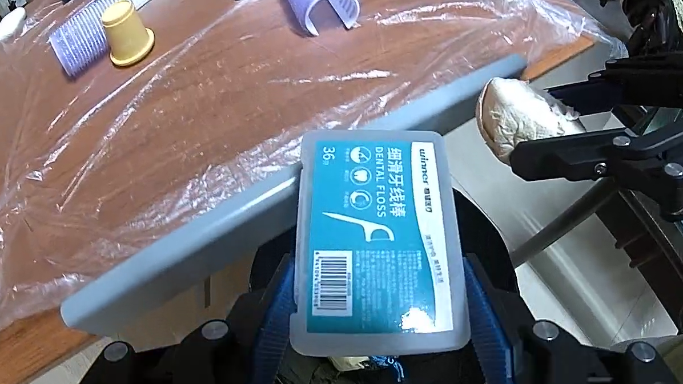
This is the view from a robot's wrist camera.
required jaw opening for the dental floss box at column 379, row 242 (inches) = 2.0
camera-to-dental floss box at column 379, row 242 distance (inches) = 4.2
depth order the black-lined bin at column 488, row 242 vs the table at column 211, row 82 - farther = black-lined bin
